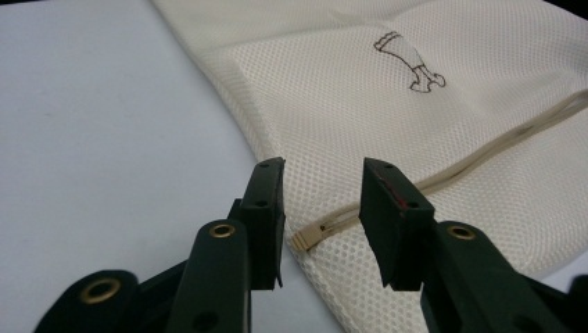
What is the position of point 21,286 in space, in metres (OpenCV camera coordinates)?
(-0.135, 0.059, 0.148)

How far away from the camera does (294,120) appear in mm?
226

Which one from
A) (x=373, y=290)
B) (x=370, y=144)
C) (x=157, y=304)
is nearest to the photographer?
(x=157, y=304)

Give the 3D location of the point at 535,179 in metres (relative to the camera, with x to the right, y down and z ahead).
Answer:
(0.181, 0.010, 0.224)

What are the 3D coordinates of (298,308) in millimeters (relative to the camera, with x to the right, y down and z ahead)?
(2, 75, 158)

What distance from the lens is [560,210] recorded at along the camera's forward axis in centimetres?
21.1

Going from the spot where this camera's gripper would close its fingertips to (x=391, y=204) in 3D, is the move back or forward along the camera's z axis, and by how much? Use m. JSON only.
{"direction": "back", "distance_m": 0.033}

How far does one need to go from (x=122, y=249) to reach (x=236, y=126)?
0.112 metres

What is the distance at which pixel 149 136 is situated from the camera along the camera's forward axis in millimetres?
214

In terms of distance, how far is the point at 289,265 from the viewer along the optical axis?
0.561 ft

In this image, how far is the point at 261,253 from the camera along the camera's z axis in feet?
0.260

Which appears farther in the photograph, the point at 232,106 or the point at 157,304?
the point at 232,106

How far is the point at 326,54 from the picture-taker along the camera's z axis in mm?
268

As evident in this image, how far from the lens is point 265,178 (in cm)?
9.4

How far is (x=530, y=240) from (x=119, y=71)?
1.084ft

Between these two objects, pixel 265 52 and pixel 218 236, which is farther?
pixel 265 52

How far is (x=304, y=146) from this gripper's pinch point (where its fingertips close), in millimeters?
100

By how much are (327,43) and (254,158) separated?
0.442 ft

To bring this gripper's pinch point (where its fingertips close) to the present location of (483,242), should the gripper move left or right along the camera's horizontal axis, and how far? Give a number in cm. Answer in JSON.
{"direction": "right", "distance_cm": 3.3}

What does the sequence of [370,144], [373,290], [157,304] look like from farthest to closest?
[370,144]
[373,290]
[157,304]

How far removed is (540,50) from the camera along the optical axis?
0.312m

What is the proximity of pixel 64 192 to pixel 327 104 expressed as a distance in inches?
7.47

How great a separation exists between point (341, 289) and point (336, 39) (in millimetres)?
218

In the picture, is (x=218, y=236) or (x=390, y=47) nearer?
(x=218, y=236)

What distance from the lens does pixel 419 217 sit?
0.246 feet

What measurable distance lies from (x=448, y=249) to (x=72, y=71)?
296 mm

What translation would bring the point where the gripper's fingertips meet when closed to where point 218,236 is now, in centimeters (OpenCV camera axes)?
(-2.7, 0.9, -4.4)
